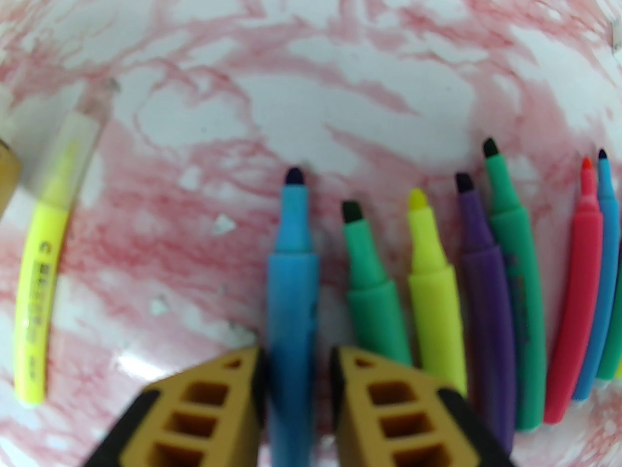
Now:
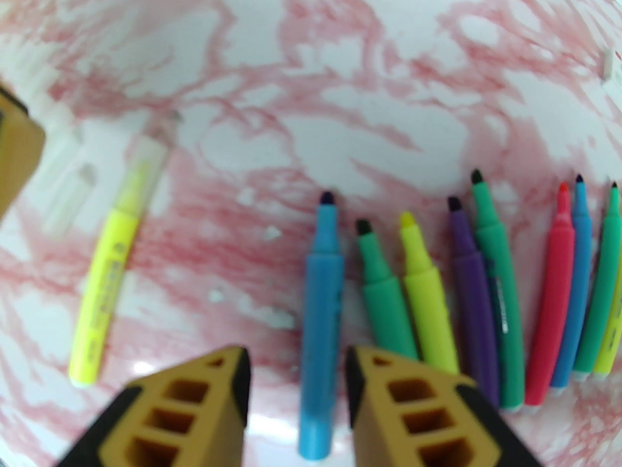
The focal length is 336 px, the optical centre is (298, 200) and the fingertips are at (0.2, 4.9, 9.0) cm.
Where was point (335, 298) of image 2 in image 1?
[308, 312]
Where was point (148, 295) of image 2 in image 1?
[84, 304]
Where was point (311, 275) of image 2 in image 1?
[277, 280]
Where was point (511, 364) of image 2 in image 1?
[531, 382]
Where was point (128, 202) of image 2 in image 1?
[54, 192]
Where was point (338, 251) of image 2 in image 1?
[311, 248]
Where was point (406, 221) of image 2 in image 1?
[415, 202]
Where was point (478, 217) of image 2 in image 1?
[494, 200]
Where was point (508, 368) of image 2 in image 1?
[527, 386]
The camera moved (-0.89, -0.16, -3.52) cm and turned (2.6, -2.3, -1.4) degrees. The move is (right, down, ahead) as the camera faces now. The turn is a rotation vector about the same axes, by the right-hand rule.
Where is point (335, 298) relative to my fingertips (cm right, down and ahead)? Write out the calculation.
Match in image 1: (308, 312)
Lens distortion: small
Without the rotation = (308, 312) rotated by (-2.6, 2.3, 1.4) degrees = (319, 330)
Shift in y = 330 − 298 = 32 px
Pixels from centre = 330 − 200 = 130 px
Depth = (focal length × move down − pixels from centre × move ahead) / shift = (336 × (-0.16) − 130 × (-3.52)) / 32 = (-53.76 − (-457.6)) / 32 = 403.84 / 32 = 12.6 cm
Right of the camera ≈ 1.5 cm
Down from the camera ≈ 3.9 cm
Offset = (right, down, depth) − fingertips = (1.5, 3.9, 12.6) − (0.2, 4.9, 9.0) = (1.3, -1.0, 3.6) cm
Would closing now pinch that exact spot? no
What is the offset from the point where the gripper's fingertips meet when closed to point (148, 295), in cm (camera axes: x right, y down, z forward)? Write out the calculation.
Match in image 1: (84, 304)
Lens distortion: too large to triangulate
Estimated depth ≈ 13.7 cm
Right of the camera ≈ -6.9 cm
Down from the camera ≈ 4.4 cm
Offset = (right, down, depth) − fingertips = (-6.9, 4.4, 13.7) − (0.2, 4.9, 9.0) = (-7.1, -0.5, 4.7) cm
Would closing now pinch that exact spot? no
